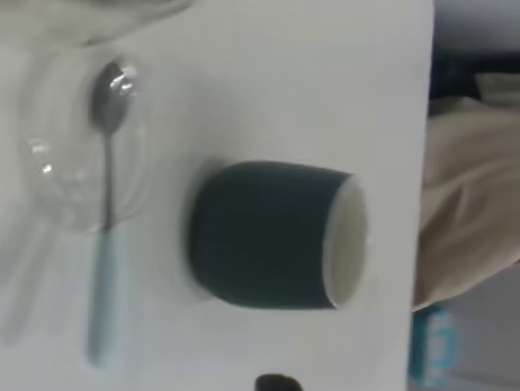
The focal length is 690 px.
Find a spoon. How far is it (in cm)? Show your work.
Pixel: (113, 87)
Endpoints: (88, 355), (115, 60)
Size in the image = sqrt((115 - 88)^2 + (355 - 60)^2) = 296 px
Real size ≈ 14.9 cm
Distance from the camera = focal length * real size / size in the image = 690 * 14.9 / 296 = 34.7 cm
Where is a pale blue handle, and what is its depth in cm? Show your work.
Pixel: (100, 332)
Endpoints: (99, 366), (110, 228)
Size in the image = sqrt((110 - 99)^2 + (366 - 228)^2) = 138 px
Real size ≈ 7.3 cm
Distance from the camera = focal length * real size / size in the image = 690 * 7.3 / 138 = 36.5 cm
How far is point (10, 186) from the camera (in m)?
0.295
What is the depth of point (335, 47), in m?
0.595
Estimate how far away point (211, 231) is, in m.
0.413
